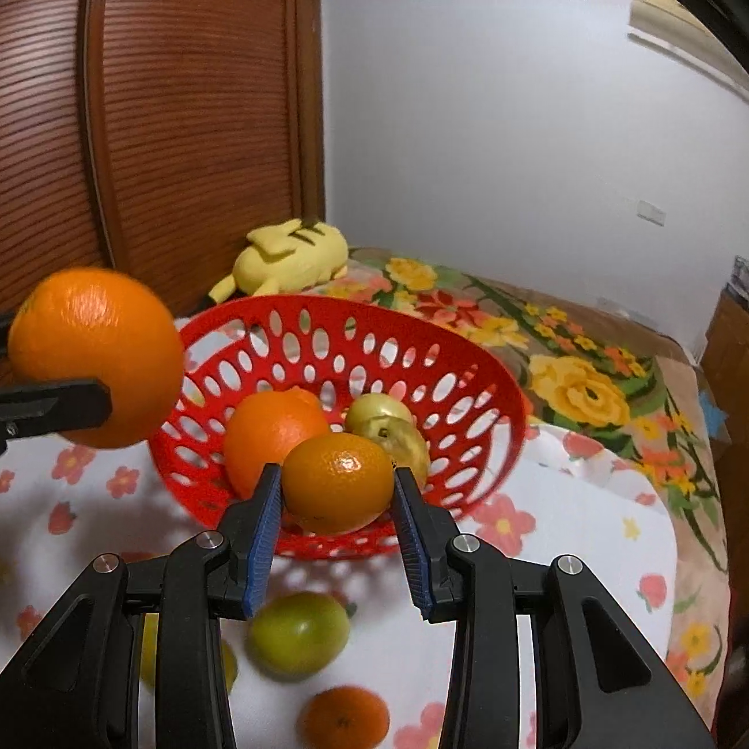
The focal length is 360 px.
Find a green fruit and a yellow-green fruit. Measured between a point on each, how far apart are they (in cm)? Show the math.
Green fruit: at (295, 635), depth ≈ 14.5 cm
Yellow-green fruit: at (401, 441), depth ≈ 21.5 cm
Gap across the image ≈ 11.0 cm
Depth gap = 21.5 − 14.5 = 7.0 cm
Straight-line distance = √(gap across the image² + depth gap²) = √(11.0² + 7.0²) = 13.0 cm
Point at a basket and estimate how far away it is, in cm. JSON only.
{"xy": [340, 350], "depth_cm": 32.4}
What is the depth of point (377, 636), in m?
0.18
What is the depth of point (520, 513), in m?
0.24
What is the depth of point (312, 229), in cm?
107.8
